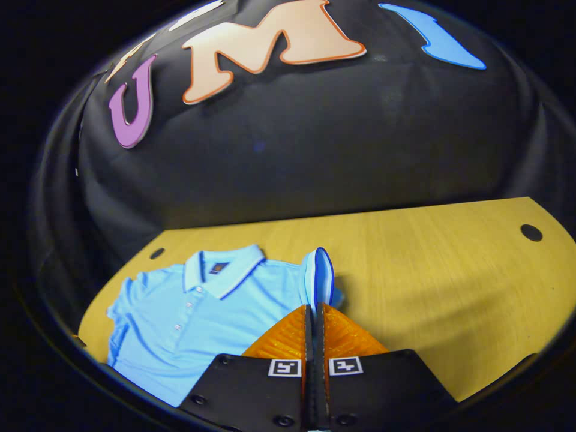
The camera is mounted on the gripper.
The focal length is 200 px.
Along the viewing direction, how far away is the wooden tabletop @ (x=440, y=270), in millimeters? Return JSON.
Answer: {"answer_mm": 176}
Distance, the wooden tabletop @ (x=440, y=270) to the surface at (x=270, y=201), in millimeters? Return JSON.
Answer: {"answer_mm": 342}
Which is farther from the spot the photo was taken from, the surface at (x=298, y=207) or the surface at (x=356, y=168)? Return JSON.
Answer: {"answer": "surface at (x=298, y=207)"}
